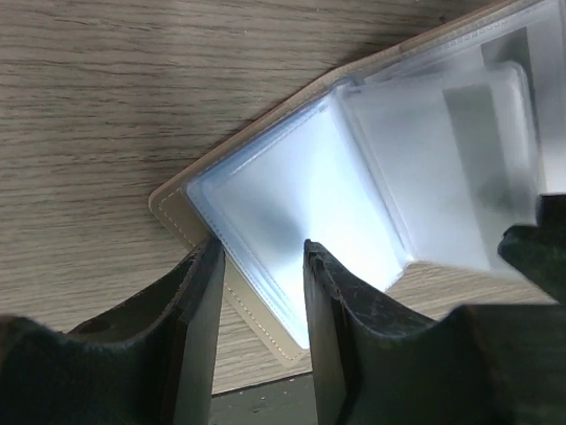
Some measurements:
As seen in the photo, which lies farther from the camera: the point at 170,331 or the point at 330,267?
The point at 330,267
What's the depth to the point at 291,1?
126 mm
is the point at 137,77 nearer to camera compared to the point at 200,219
Return a boolean.
True
